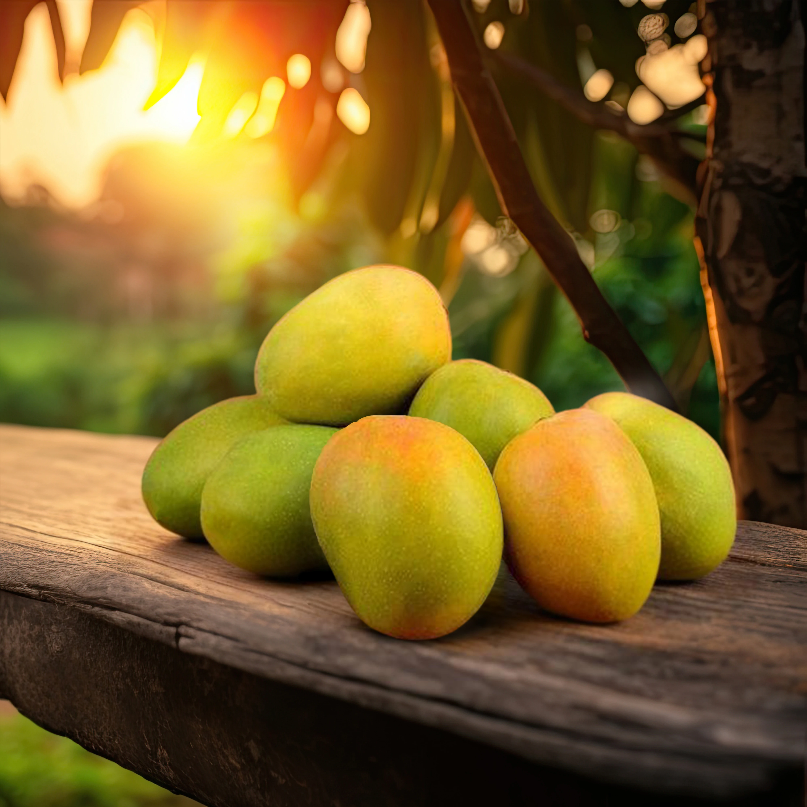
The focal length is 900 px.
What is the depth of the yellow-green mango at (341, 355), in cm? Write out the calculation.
Opposite edges: (258, 351), (452, 350)
Real size ≈ 13.0 cm
Size in pixels = √((452 - 258)² + (351 - 350)²) = 194 px
Depth = focal length × real size / size in pixels = 900 × 13.0 / 194 = 60.3 cm
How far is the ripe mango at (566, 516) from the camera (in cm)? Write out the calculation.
Opposite edges: (581, 407), (582, 621)
Real size ≈ 11.1 cm
Size in pixels = √((582 - 581)² + (621 - 407)²) = 214 px
Depth = focal length × real size / size in pixels = 900 × 11.1 / 214 = 46.7 cm
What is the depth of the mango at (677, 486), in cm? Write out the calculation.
Opposite edges: (622, 392), (702, 577)
Real size ≈ 12.1 cm
Size in pixels = √((702 - 622)² + (577 - 392)²) = 202 px
Depth = focal length × real size / size in pixels = 900 × 12.1 / 202 = 53.9 cm
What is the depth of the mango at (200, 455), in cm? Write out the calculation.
Opposite edges: (256, 395), (160, 525)
Real size ≈ 11.9 cm
Size in pixels = √((256 - 160)² + (525 - 395)²) = 162 px
Depth = focal length × real size / size in pixels = 900 × 11.9 / 162 = 66.1 cm
